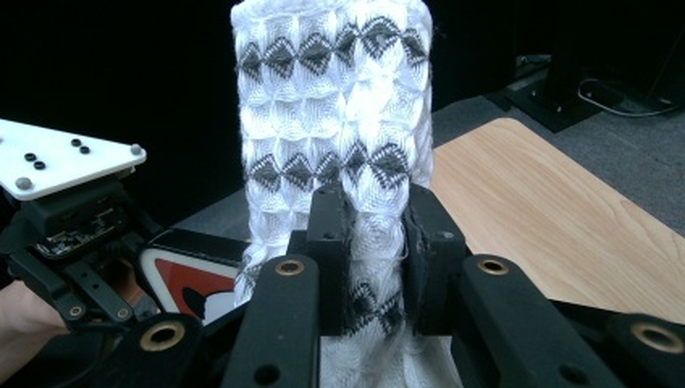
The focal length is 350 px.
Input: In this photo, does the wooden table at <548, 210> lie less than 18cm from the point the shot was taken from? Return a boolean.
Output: false
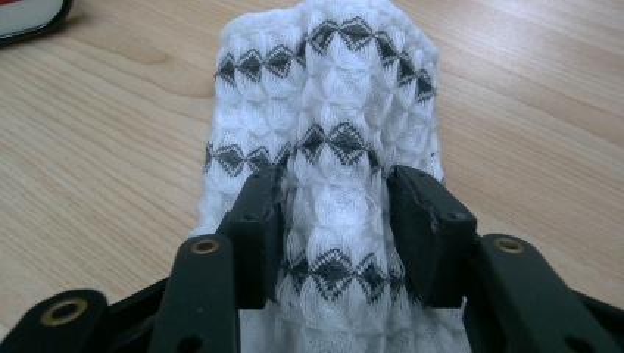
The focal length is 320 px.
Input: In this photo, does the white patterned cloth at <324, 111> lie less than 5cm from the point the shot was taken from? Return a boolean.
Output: false
